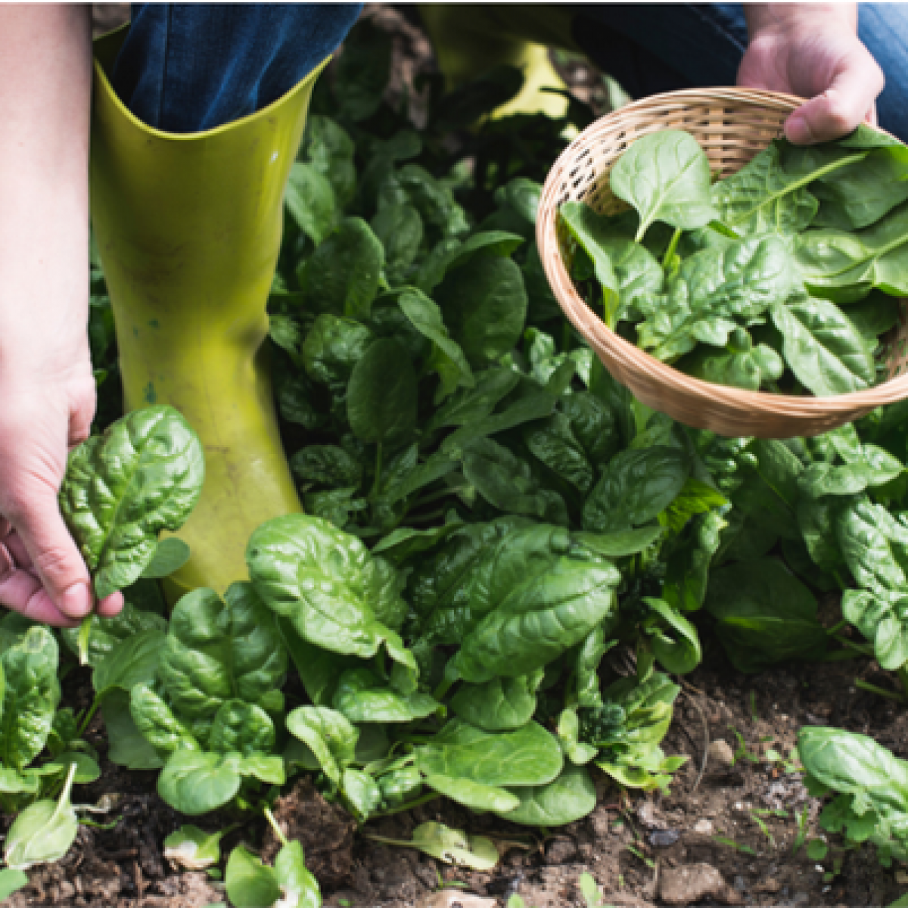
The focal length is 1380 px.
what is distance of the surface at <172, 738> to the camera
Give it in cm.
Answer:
Roughly 63.5 cm.
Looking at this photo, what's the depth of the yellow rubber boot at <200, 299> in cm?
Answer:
Roughly 73.3 cm.
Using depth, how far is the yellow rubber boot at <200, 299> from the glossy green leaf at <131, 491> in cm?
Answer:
Roughly 13.0 cm.
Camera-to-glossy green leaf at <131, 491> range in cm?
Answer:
Roughly 65.0 cm.
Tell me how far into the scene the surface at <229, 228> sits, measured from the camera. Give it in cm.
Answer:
Roughly 70.5 cm.
